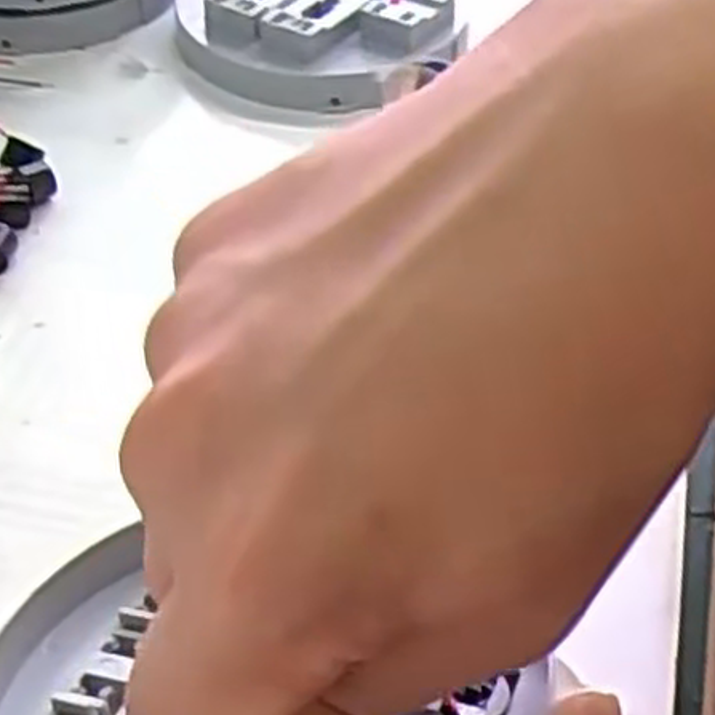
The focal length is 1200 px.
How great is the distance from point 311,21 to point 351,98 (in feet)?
0.104

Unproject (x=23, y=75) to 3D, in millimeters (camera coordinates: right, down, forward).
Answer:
(-114, -96, 416)

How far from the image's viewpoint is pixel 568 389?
0.158m

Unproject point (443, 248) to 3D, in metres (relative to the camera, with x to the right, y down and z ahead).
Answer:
(0.012, -0.015, 0.161)

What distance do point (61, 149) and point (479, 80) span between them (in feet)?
0.777

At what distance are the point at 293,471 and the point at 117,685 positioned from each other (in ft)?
0.310

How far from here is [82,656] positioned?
23.7cm

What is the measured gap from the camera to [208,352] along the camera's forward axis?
0.567 ft

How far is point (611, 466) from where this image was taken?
16.4 centimetres

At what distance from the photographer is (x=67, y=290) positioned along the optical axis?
1.105 ft

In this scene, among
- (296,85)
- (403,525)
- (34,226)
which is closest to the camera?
(403,525)

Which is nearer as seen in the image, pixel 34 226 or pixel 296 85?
pixel 34 226

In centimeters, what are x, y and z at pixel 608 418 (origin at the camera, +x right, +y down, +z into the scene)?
(3.4, 0.8, 16.0)

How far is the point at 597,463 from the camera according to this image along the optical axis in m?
0.162

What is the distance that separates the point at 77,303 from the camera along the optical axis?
13.14 inches

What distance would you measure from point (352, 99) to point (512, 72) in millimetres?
236

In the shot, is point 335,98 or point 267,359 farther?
point 335,98

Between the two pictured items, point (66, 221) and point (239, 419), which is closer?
point (239, 419)

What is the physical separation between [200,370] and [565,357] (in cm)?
5.2

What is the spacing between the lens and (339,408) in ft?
0.518

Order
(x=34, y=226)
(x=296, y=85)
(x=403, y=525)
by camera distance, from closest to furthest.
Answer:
(x=403, y=525) < (x=34, y=226) < (x=296, y=85)

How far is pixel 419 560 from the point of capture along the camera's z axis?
6.26 inches
